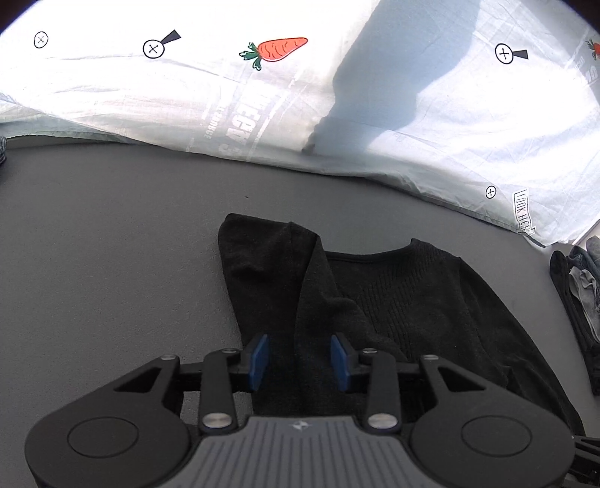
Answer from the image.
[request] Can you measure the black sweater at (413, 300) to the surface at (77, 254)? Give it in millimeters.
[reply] I'd say 332 mm.
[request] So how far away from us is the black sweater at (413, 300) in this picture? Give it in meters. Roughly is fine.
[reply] Roughly 0.27 m from the viewpoint.
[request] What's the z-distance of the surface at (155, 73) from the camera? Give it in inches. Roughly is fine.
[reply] 9 in or so.
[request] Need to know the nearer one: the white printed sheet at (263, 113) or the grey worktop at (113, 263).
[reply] I'd say the grey worktop.
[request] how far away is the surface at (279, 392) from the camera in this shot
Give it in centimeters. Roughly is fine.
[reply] I'd estimate 17 cm.
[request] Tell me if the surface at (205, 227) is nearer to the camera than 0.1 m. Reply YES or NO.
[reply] NO
